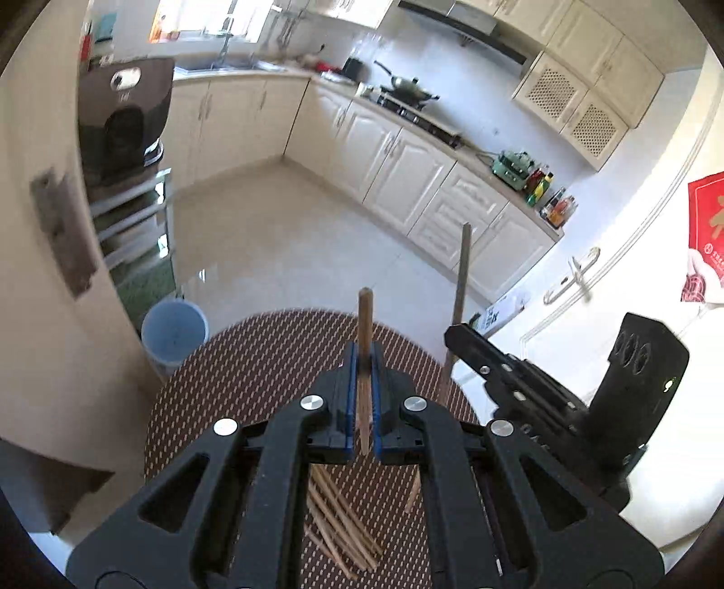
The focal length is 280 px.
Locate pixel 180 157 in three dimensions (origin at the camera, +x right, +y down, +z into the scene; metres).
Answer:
(-1.017, -0.669, 1.186)

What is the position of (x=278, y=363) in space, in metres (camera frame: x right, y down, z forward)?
(-0.133, 0.132, 0.407)

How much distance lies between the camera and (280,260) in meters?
1.407

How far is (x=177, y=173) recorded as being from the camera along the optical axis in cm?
124.3

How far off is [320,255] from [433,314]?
2.458 feet

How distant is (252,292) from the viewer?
121.4cm

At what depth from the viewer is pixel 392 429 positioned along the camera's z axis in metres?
0.071

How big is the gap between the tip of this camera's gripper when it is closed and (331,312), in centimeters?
38.3

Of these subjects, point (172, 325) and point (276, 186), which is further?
point (276, 186)

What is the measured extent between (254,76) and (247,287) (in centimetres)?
122.1

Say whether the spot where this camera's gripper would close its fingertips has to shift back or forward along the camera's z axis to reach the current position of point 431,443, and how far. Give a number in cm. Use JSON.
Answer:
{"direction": "back", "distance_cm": 7.0}

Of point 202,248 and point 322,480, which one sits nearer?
point 322,480

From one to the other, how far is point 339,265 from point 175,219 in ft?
3.222

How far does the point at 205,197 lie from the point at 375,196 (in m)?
1.157

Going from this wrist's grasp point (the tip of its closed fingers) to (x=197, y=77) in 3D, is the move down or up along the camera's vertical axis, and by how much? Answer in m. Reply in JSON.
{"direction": "up", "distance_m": 1.019}

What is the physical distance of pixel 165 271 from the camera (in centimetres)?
82.0

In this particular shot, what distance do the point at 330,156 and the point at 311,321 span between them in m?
1.747

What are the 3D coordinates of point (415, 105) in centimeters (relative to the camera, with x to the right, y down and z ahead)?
(36.4, -121.3, 166.5)

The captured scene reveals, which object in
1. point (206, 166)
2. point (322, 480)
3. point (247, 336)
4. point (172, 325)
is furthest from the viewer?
point (206, 166)

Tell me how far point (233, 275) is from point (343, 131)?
124.6cm

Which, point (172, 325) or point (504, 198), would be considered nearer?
point (172, 325)

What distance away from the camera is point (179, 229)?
1231 millimetres

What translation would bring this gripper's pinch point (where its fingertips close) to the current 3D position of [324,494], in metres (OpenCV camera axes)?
(-0.054, 0.265, 0.167)

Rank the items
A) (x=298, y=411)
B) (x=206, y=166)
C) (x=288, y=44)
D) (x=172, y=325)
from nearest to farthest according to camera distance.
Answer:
1. (x=298, y=411)
2. (x=172, y=325)
3. (x=206, y=166)
4. (x=288, y=44)

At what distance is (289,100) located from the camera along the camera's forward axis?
1625 millimetres

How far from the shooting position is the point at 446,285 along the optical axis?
6.085 ft

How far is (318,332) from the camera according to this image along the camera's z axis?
1.549 ft
